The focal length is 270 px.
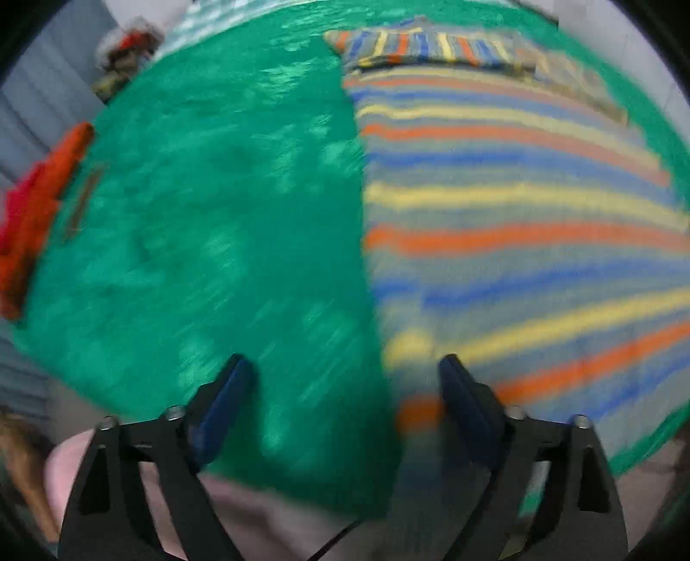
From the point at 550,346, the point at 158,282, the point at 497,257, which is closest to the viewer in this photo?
the point at 550,346

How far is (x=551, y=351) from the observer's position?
0.10 meters

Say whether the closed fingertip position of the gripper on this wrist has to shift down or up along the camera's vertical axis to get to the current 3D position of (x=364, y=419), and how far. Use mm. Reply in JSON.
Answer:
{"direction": "down", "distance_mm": 24}

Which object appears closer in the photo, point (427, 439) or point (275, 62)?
point (427, 439)

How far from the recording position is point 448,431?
98 mm

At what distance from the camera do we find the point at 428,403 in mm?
104

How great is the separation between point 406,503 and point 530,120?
28.4 centimetres

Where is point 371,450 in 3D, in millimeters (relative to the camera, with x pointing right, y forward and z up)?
(14, 102, -73)

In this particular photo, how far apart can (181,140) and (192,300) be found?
211mm

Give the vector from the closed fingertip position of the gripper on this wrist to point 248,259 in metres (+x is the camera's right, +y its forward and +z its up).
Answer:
(-0.053, 0.016, 0.050)

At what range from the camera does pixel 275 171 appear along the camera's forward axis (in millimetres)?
171

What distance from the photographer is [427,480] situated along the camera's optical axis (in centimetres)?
9.1

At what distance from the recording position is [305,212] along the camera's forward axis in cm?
15.2

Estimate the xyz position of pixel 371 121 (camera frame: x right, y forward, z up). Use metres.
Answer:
(0.022, 0.169, 0.123)

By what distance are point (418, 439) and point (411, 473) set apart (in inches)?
0.67

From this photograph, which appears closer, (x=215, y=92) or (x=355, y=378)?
(x=355, y=378)

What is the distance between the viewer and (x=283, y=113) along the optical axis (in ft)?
0.66

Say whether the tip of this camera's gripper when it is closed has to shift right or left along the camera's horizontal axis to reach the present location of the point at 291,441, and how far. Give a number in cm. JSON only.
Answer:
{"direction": "left", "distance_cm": 2.3}

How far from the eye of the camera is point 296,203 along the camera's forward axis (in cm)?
15.5

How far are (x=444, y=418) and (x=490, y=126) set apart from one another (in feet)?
0.66

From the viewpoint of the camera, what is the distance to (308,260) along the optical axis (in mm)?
139

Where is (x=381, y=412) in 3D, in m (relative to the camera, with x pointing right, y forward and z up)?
(0.018, 0.107, -0.056)

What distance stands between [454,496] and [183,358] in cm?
15.9

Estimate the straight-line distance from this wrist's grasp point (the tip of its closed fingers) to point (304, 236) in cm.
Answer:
6.7

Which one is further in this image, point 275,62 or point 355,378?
point 275,62

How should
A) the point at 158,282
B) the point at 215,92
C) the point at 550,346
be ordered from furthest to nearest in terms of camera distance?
the point at 215,92
the point at 158,282
the point at 550,346

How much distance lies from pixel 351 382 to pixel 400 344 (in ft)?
0.09
